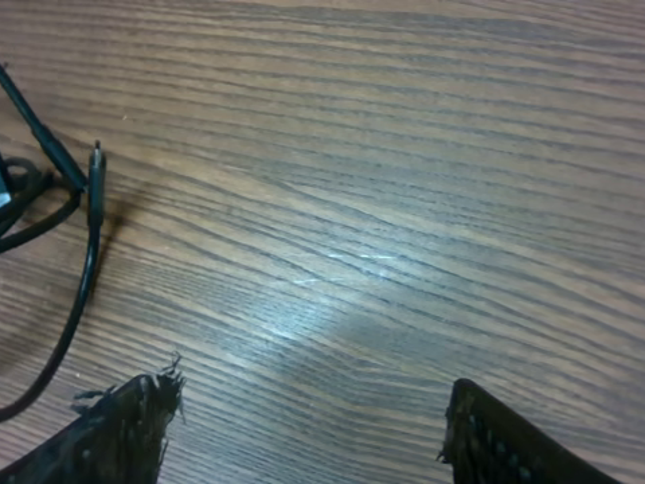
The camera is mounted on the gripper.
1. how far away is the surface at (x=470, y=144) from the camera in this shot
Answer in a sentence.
Seen from the camera, the surface at (x=470, y=144) lies at a depth of 0.220 m.
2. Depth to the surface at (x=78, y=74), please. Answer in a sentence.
The camera is separated from the surface at (x=78, y=74) by 0.237 m.
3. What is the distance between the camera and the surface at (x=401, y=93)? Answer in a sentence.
The depth of the surface at (x=401, y=93) is 0.227 m.
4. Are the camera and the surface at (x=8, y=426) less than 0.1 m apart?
no
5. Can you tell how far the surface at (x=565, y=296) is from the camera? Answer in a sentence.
Looking through the camera, the surface at (x=565, y=296) is about 0.203 m away.
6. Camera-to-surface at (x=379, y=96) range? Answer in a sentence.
The range from the camera to the surface at (x=379, y=96) is 0.227 m.
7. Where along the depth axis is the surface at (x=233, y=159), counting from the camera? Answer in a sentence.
The surface at (x=233, y=159) lies at roughly 0.223 m from the camera.
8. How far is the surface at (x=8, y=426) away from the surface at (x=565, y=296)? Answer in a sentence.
Measured in 3D, the distance from the surface at (x=8, y=426) to the surface at (x=565, y=296) is 0.267 m.
